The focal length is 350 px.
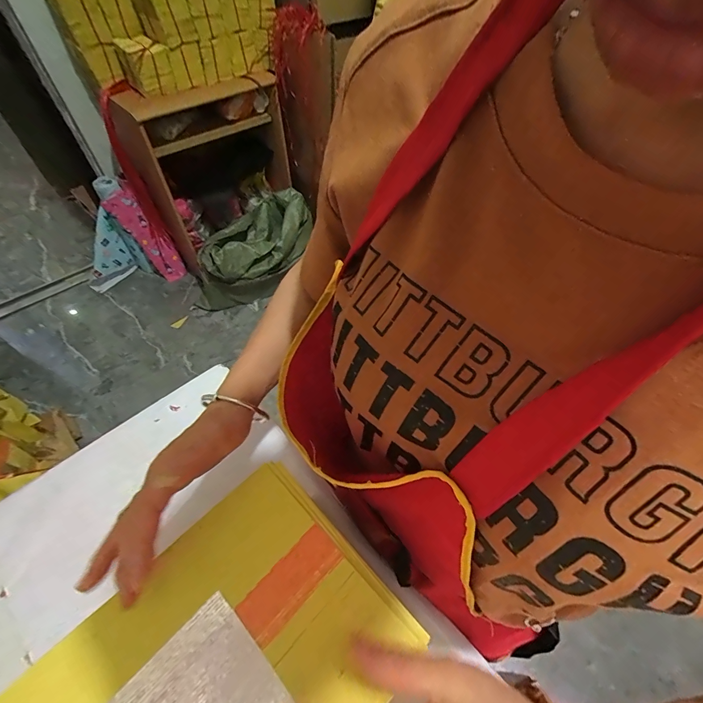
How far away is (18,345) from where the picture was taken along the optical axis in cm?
161.8

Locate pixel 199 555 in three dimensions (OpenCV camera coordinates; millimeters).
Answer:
(-101, 136, 235)

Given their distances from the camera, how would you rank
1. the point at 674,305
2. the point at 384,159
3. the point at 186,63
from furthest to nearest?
the point at 186,63 → the point at 384,159 → the point at 674,305

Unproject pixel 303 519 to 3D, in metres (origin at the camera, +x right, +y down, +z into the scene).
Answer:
(-0.034, 0.120, 0.253)

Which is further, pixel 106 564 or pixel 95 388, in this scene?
pixel 95 388

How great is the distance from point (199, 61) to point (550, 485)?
6.114ft

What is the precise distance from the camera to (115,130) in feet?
4.823

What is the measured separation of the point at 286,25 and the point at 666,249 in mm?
1900

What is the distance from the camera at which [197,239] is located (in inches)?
75.49

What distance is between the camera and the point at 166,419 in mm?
463

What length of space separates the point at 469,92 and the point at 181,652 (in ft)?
1.095

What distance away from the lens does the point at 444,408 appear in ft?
0.545

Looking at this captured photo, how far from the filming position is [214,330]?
1.737 m

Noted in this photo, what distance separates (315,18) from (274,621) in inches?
71.18

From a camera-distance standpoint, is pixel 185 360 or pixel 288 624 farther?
pixel 185 360

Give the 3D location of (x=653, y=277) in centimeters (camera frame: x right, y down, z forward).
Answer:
(10.1, -2.5, 11.8)

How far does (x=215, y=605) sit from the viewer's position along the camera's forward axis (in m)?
0.226

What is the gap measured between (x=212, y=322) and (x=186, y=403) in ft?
4.572

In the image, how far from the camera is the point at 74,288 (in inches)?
74.37

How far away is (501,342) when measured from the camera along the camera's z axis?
0.510 ft

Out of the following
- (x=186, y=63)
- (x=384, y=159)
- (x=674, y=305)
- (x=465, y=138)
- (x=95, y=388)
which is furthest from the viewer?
(x=95, y=388)

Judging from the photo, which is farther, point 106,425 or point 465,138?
point 106,425

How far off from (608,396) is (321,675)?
0.225 meters
